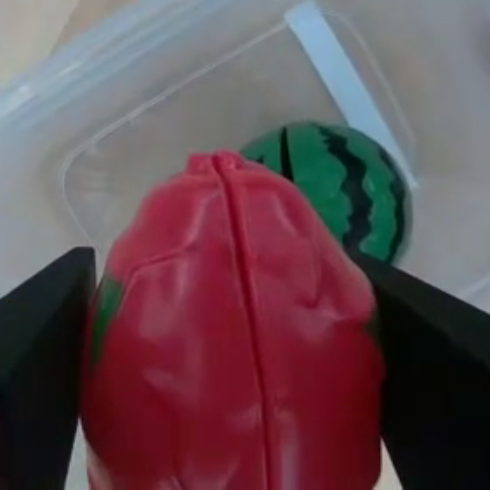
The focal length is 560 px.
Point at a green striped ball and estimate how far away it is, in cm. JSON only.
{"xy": [337, 186], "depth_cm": 16.0}
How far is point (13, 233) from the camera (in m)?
0.22
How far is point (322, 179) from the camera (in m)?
0.16
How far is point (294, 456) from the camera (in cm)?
7.4
